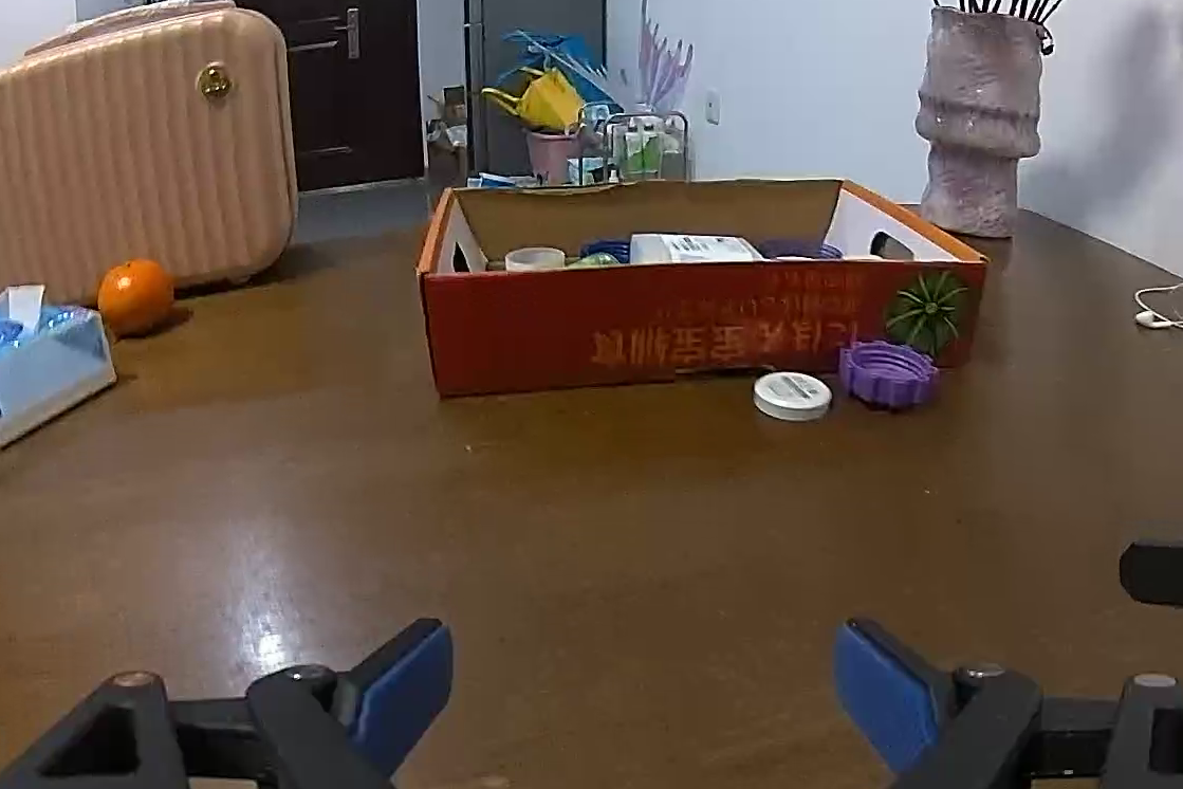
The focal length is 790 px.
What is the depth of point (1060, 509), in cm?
33.8
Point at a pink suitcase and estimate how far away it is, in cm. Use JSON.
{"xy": [142, 133], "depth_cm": 51.0}
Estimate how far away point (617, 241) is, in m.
0.614
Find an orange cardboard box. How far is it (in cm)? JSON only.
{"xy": [500, 334], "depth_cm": 41.0}
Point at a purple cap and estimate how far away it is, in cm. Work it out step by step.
Location: (875, 372)
Endpoints: (839, 375), (937, 375)
Size in pixels = 937 - 839 = 98 px
Actual size ~ 5.5 cm
Distance = focal length * actual size / size in pixels = 790 * 5.5 / 98 = 44.3 cm
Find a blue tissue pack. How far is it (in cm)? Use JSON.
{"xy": [6, 377], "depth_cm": 36.5}
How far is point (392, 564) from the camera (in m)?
0.302
